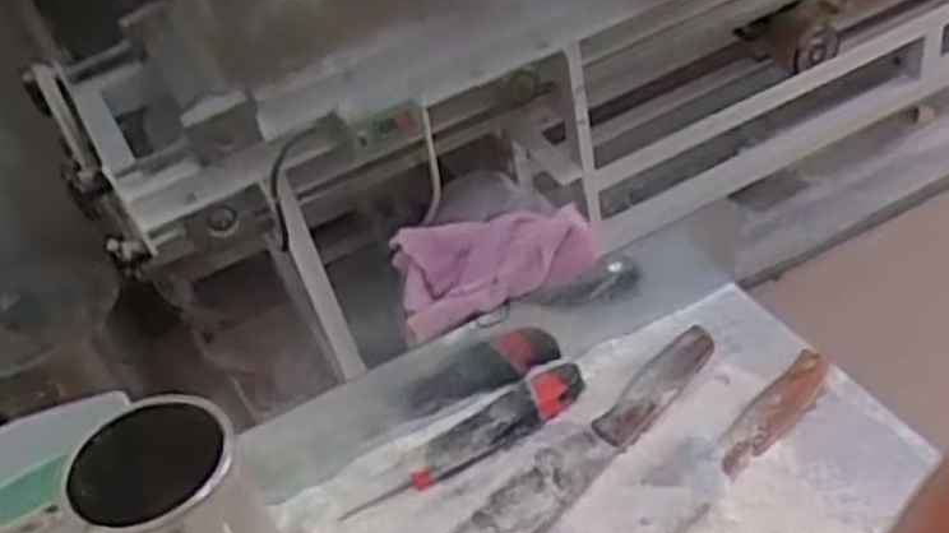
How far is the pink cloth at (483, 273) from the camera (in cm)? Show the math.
Opposite edges: (403, 308), (591, 226)
Actual size ≈ 13.6 cm
Apparent size = √((591 - 403)² + (308 - 226)²) = 205 px
Focal length ≈ 1020 px
Depth = focal length · actual size / apparent size = 1020 · 13.6 / 205 = 67.7 cm
